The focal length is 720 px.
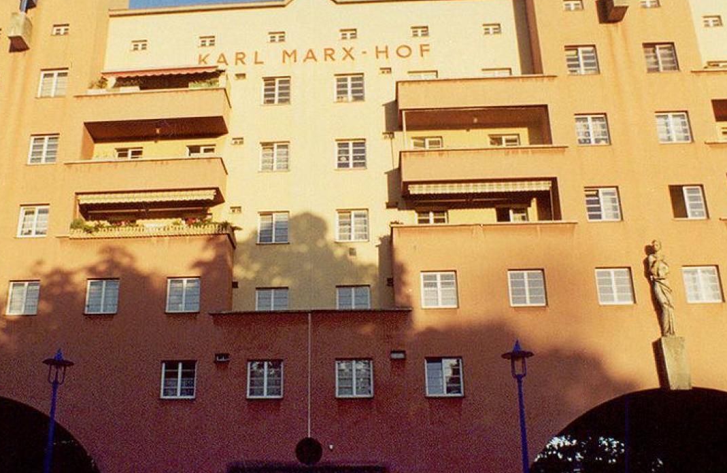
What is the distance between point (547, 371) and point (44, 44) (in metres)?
29.4

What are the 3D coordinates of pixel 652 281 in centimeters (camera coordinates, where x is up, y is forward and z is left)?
(-183, 3116, -1178)

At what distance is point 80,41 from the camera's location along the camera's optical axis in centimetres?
3644

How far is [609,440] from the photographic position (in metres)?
42.2

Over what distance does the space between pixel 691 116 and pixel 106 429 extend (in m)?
29.5

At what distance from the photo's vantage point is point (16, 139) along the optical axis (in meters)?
34.1

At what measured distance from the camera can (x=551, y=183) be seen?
33936mm

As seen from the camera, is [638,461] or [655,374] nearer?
[655,374]

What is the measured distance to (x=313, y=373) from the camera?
97.5ft

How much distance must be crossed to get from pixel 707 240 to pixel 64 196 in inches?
1127

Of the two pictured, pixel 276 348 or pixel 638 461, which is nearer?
pixel 276 348

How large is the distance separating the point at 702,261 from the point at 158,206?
24.3m

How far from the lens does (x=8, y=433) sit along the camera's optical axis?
110ft

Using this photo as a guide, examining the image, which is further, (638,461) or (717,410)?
(638,461)

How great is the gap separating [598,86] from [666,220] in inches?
289

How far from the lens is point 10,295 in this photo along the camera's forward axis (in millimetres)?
30956

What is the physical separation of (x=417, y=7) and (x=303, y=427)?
76.3ft

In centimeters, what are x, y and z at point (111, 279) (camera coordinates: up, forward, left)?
(-192, 3114, 1126)

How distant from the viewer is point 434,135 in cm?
3682

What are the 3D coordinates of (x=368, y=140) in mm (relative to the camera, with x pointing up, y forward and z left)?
(4800, 36149, -154)

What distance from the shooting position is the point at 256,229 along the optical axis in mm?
34295
